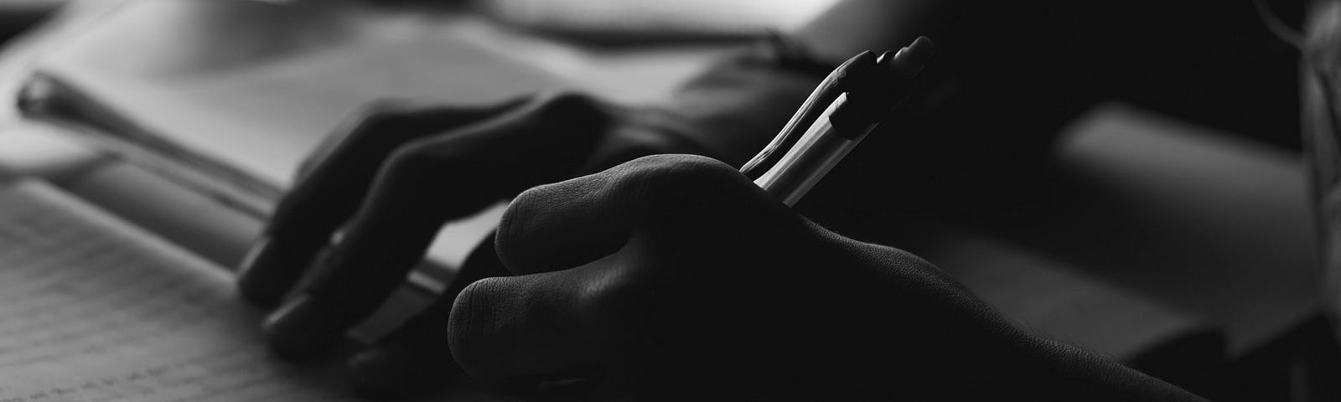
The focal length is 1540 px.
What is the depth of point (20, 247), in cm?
50.3
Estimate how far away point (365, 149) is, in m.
0.489
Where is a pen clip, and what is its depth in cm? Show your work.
Pixel: (808, 114)
Endpoints: (748, 176), (868, 51)
Apparent size = sqrt((868 - 748)^2 + (176 - 51)^2) = 173 px
True size: about 4.1 cm
Depth = focal length * true size / apparent size = 1540 * 4.1 / 173 = 36.5 cm
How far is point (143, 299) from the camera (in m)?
0.470
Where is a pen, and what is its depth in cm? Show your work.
Pixel: (836, 120)
Endpoints: (759, 187), (925, 38)
Apparent size = sqrt((925 - 759)^2 + (187 - 38)^2) = 223 px
True size: about 5.1 cm
Depth = focal length * true size / apparent size = 1540 * 5.1 / 223 = 35.2 cm
